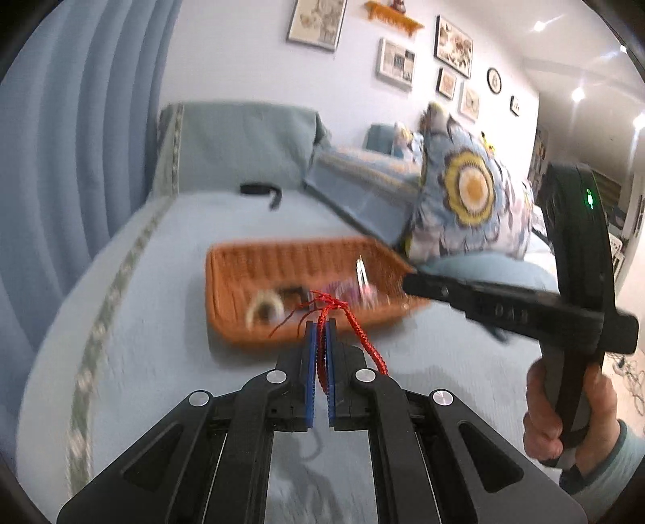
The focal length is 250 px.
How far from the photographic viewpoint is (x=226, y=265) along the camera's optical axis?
350 mm

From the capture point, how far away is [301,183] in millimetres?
1163

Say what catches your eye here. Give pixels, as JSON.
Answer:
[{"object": "red cord", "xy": [365, 343]}]

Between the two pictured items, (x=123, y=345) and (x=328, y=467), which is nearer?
(x=328, y=467)

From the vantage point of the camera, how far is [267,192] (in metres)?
1.027

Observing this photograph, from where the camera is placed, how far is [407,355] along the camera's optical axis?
0.292 metres

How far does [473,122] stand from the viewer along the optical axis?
63.48 inches

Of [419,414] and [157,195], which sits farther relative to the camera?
[157,195]

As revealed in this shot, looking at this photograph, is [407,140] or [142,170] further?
[407,140]

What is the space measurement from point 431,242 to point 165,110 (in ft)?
4.188

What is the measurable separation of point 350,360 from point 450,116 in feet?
1.941

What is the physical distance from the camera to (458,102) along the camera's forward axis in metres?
1.465

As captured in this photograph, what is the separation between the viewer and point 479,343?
13.39 inches

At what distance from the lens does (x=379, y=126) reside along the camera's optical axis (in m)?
1.319

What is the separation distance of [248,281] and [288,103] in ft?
3.912

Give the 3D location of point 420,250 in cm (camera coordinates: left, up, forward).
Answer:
(-22.3, 3.6, 53.2)

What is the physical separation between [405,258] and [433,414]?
564mm

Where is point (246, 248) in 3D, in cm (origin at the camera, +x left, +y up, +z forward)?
(11.5, 2.8, 36.2)
